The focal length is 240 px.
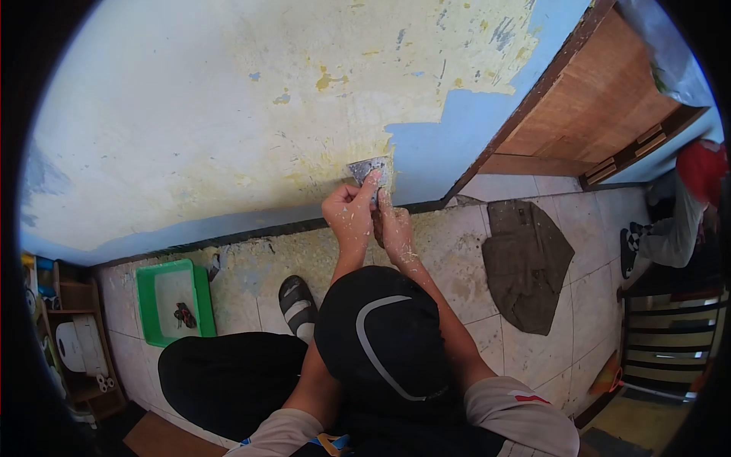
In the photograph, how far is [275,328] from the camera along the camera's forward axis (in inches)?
25.88

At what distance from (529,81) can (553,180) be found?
848 mm

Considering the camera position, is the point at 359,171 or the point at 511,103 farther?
the point at 359,171

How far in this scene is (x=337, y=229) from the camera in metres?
0.370

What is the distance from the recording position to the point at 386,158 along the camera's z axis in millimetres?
361

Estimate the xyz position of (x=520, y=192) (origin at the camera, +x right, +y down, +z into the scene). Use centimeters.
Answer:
(55.9, -14.9, 79.3)

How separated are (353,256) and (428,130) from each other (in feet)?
0.715

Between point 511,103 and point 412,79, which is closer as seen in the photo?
point 412,79

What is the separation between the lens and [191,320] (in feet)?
1.983

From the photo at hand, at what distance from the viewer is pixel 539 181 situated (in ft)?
2.646

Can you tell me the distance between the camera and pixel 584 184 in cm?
84.3

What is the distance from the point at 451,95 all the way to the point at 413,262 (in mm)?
272

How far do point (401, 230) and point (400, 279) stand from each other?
0.509ft

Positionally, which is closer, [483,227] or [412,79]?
[412,79]

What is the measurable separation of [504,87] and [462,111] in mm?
69

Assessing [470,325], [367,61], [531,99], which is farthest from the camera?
[470,325]

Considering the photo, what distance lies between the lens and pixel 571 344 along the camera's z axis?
680 millimetres

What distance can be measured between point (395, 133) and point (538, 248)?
30.12 inches

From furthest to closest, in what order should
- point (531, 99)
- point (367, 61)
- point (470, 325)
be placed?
point (470, 325) → point (531, 99) → point (367, 61)

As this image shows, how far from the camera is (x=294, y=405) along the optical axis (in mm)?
254

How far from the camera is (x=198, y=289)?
56.9cm

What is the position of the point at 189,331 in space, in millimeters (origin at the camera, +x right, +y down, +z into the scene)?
(-670, 356, 563)

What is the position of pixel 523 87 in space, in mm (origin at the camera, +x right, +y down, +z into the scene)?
(185, -183, 215)
